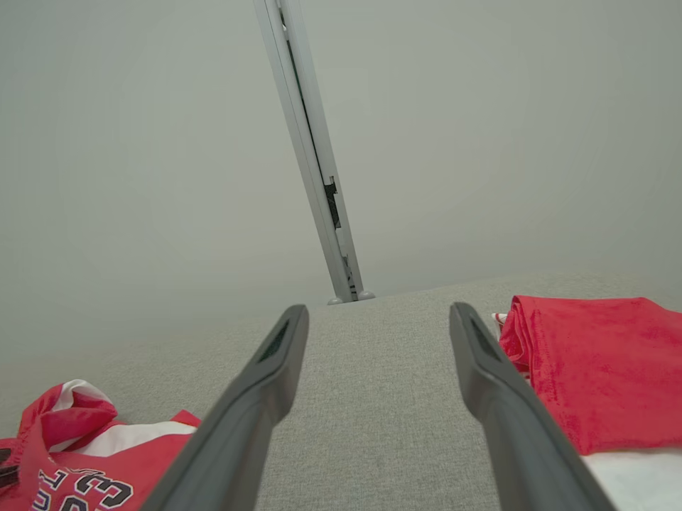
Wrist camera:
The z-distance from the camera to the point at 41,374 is 19.3 in.
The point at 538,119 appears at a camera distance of 24.4 in.
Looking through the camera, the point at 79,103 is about 27.3 in away.
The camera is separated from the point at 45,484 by 7.7 in.
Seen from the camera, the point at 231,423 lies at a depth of 2.6 in.
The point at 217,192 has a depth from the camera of 28.6 in.
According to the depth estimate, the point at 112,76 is 26.4 in from the camera.
